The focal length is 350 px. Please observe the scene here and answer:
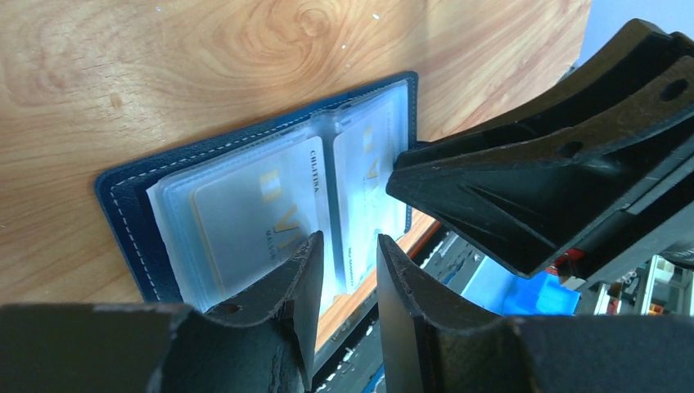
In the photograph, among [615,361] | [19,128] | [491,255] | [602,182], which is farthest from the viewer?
[491,255]

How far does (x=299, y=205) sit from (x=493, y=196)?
8.6 cm

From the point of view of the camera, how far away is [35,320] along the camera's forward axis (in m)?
0.03

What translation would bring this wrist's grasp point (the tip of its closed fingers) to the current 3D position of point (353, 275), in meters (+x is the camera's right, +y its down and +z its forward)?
(0.002, 0.022, 0.034)

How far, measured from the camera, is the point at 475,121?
29.1cm

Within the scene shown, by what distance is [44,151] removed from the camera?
0.268ft

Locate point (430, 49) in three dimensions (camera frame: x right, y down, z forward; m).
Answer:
(0.044, -0.086, 0.201)

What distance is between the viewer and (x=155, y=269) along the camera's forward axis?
0.353ft

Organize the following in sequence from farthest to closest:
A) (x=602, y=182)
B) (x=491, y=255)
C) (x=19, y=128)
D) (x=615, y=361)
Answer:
(x=491, y=255) → (x=602, y=182) → (x=19, y=128) → (x=615, y=361)

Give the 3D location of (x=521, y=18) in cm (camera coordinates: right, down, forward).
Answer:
(14.6, -15.7, 30.3)

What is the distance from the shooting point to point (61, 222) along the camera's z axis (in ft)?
0.29

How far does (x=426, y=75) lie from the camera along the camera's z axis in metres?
0.21

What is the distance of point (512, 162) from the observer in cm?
14.0

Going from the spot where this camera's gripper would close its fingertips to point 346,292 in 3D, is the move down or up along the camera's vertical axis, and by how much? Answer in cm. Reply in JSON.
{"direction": "down", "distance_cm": 3.0}

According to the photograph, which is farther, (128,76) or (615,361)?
(128,76)

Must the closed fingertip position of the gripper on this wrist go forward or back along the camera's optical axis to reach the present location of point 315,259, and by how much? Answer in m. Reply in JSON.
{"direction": "back", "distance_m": 0.030}

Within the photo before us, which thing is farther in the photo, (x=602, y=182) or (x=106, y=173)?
(x=602, y=182)

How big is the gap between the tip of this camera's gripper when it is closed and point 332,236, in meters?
0.02

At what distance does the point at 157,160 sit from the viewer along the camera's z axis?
0.10 m

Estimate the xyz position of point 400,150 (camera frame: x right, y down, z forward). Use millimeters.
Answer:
(25, -27, 191)

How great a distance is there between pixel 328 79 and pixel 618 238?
0.447ft

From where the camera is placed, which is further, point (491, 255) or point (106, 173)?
point (491, 255)

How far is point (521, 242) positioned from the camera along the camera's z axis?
16.6 centimetres

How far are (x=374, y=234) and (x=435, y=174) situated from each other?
0.162 feet

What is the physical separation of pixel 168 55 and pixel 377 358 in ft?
0.84

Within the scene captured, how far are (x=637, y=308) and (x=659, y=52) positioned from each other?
17.173 feet

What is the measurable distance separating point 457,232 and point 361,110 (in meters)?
0.07
